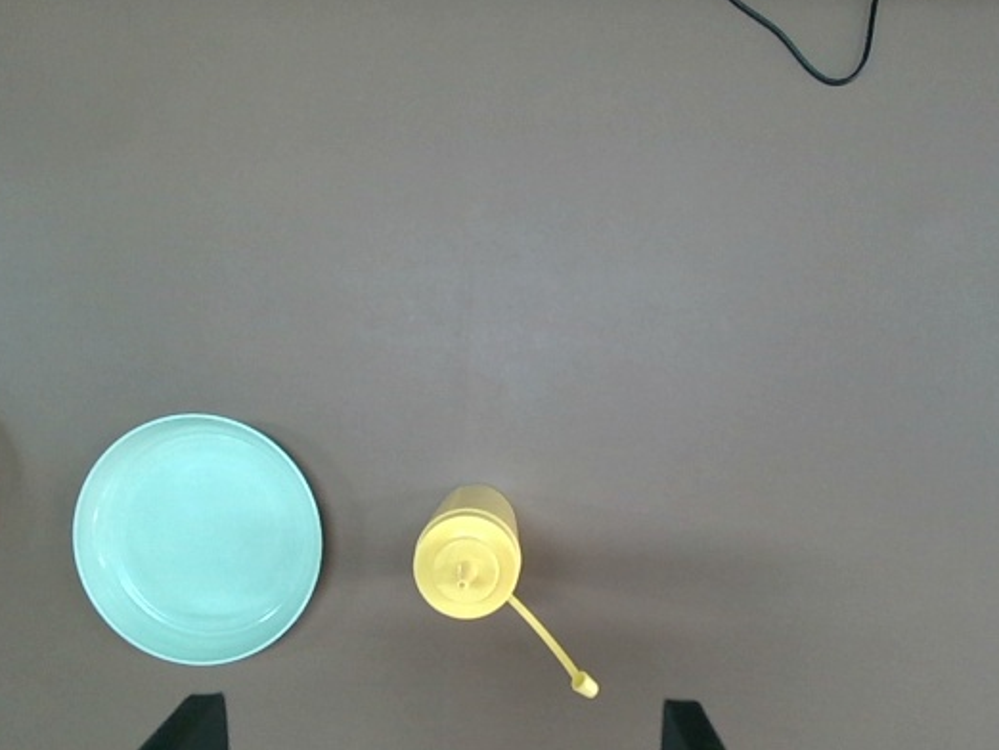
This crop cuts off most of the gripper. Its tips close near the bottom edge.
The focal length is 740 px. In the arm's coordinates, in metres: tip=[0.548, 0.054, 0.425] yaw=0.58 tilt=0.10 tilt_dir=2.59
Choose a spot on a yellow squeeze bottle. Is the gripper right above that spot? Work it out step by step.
Yellow squeeze bottle: pixel (467, 551)
Where the gripper would land: (496, 539)
Gap right in the image ~ -0.017 m
Gap up in the image ~ -0.006 m
Image right, in the arm's axes = (cos(yaw), sin(yaw)) = (cos(0.58), sin(0.58)) = (0.836, 0.548)
Image up, in the arm's axes = (-sin(yaw), cos(yaw)) = (-0.548, 0.836)
Move = gap right * image right + gap up * image up = -0.017 * (0.836, 0.548) + (-0.006) * (-0.548, 0.836) = (-0.011, -0.014) m
New position = tip + move = (0.548, 0.054) + (-0.011, -0.014) = (0.537, 0.040) m
Length of the move = sqrt((-0.011)**2 + (-0.014)**2) = 0.018 m
Lined up (within 0.02 m)? 0.018 < 0.02, so yes
